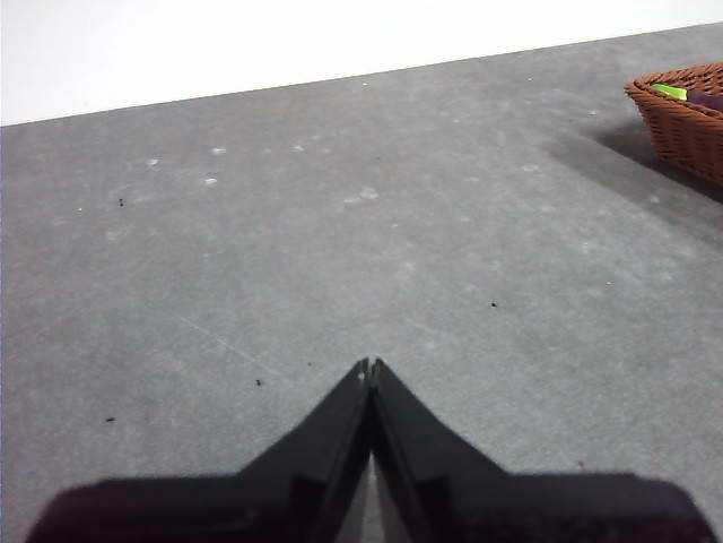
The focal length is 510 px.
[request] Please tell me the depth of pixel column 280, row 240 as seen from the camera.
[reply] Roughly 38.6 centimeters.
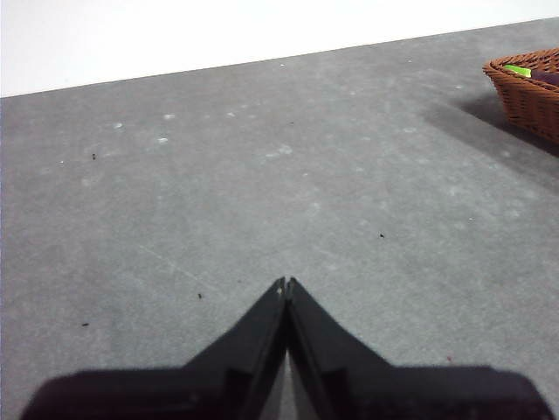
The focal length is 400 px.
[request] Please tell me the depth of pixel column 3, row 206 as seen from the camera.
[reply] Roughly 37.1 centimeters.
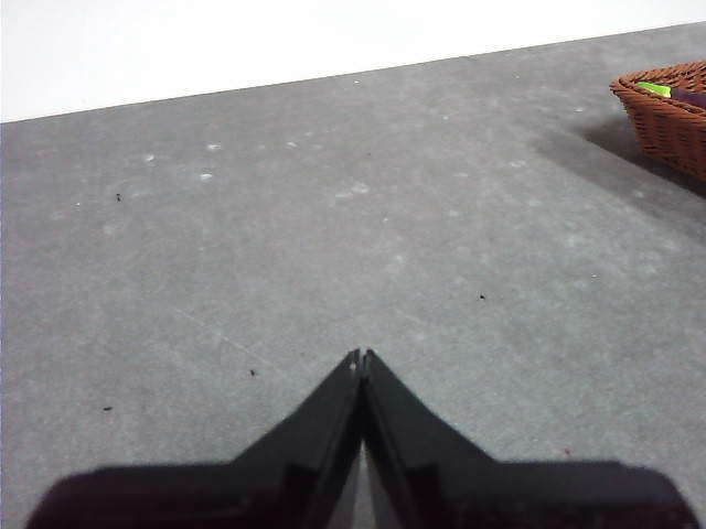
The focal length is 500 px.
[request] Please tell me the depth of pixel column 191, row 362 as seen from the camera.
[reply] Roughly 27.9 centimeters.
